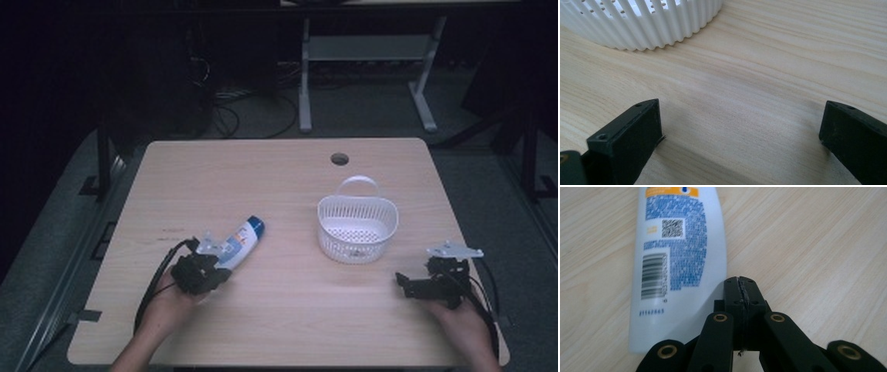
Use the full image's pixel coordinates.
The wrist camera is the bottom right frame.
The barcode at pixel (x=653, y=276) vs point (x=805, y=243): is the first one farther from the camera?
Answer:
no
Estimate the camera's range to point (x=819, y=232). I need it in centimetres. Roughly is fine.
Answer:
15cm
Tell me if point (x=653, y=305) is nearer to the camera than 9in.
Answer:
yes
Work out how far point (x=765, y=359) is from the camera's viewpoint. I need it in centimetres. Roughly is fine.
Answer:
7cm
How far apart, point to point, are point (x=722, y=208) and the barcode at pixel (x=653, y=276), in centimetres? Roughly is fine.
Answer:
9cm
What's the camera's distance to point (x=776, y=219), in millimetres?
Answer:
149mm
